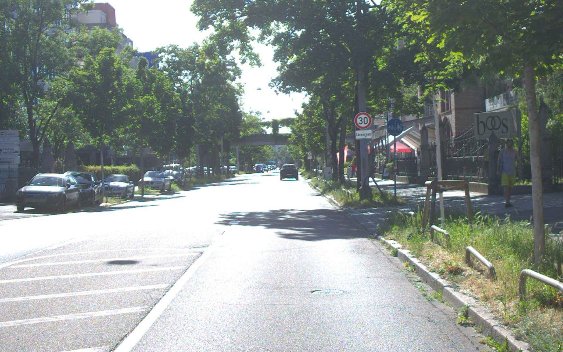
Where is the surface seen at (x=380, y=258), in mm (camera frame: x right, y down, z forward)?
(1507, 1276, 15067)

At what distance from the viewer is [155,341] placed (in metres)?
8.21

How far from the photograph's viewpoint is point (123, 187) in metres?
52.0

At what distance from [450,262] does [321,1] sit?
22507mm

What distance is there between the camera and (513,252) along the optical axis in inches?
437

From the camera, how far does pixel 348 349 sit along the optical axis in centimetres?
799

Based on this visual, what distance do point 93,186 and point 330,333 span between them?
3622 cm

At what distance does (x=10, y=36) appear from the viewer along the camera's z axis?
203ft

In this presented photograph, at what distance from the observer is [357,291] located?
37.4 feet

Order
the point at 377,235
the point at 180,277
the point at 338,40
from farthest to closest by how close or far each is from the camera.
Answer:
the point at 338,40 > the point at 377,235 > the point at 180,277

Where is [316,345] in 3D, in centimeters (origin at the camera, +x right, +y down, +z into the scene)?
(30, 139, 815)

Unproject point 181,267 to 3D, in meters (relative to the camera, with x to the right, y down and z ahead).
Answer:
(-1.36, 1.30, 13.87)

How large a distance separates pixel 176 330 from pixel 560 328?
3214 mm

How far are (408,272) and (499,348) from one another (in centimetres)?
540

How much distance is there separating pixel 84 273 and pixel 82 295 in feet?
6.77

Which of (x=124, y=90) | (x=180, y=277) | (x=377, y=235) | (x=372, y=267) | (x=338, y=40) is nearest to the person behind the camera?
(x=180, y=277)

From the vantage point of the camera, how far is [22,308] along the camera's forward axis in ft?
33.1

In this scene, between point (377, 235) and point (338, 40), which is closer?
point (377, 235)

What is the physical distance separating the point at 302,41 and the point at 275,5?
19.8 ft

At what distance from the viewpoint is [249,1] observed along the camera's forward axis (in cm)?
3492

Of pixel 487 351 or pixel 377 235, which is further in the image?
pixel 377 235

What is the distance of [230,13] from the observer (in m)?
35.6

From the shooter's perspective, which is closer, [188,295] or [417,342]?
[417,342]
